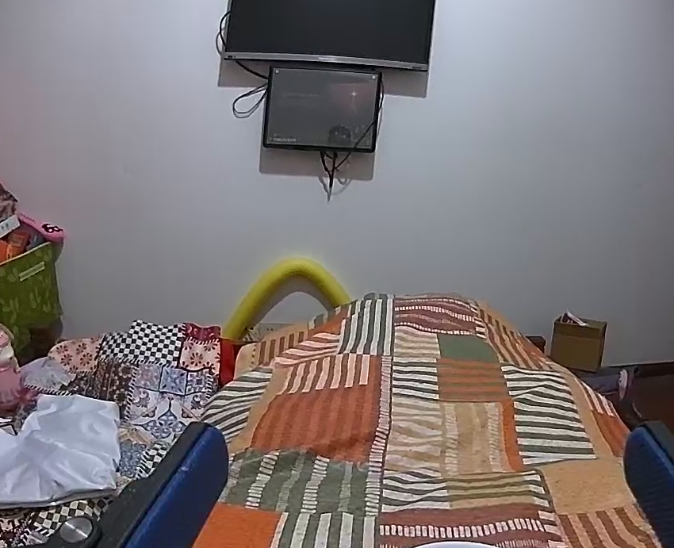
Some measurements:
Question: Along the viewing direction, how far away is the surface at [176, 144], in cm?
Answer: Estimated at 171.3 cm.

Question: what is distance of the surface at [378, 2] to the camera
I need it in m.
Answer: Around 1.550 m.

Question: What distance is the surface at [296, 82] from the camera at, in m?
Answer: Estimated at 1.607 m.

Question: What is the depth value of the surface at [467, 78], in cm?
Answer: That's 169.9 cm.

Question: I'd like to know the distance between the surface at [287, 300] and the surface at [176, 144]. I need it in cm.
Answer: roughly 72.6 cm

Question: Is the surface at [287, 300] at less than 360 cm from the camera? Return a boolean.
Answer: True

